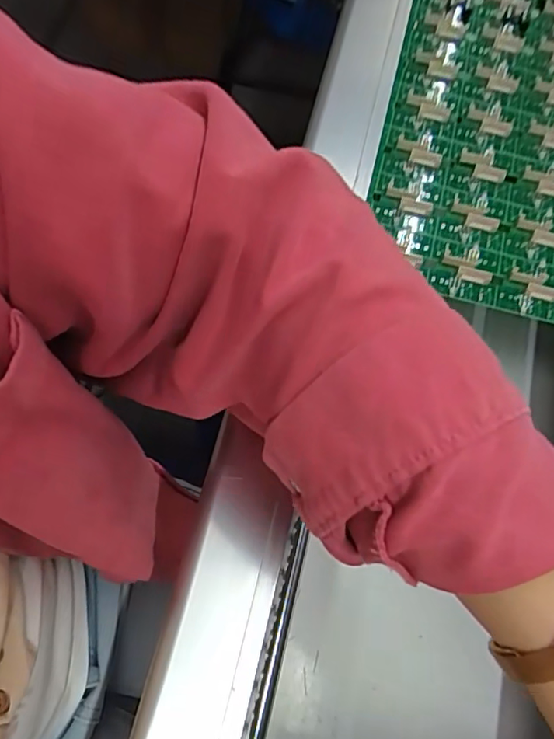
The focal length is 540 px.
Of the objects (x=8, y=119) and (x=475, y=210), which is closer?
(x=8, y=119)

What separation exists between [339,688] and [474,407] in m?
0.251

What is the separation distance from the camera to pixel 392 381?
0.579ft

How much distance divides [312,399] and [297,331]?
0.023 m

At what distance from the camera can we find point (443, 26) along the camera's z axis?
472mm

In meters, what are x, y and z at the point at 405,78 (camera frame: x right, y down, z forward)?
(0.089, -0.196, 0.444)

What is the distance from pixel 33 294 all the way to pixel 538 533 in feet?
0.564

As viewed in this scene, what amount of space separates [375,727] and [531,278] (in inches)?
11.93

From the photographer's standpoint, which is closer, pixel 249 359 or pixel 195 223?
pixel 195 223

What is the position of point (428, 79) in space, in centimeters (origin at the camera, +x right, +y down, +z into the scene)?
(10.5, -19.5, 44.5)

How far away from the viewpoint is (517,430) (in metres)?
0.177

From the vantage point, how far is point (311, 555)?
1.120 ft

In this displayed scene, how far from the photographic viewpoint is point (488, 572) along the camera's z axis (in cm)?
16.4

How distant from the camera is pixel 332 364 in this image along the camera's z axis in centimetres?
18.6

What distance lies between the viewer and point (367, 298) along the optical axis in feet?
0.601

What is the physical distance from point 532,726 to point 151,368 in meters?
0.319

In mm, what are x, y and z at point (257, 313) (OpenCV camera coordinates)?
(-7, -16, 189)

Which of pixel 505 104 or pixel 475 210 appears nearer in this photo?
pixel 475 210

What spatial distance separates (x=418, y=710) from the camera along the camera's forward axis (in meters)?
0.324

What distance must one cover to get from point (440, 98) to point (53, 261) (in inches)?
14.08

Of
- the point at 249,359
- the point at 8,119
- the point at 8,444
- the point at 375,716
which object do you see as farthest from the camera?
the point at 375,716

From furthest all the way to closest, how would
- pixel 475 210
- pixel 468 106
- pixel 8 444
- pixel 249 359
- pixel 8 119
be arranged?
pixel 468 106
pixel 475 210
pixel 249 359
pixel 8 444
pixel 8 119

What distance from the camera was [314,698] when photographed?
31.8 cm
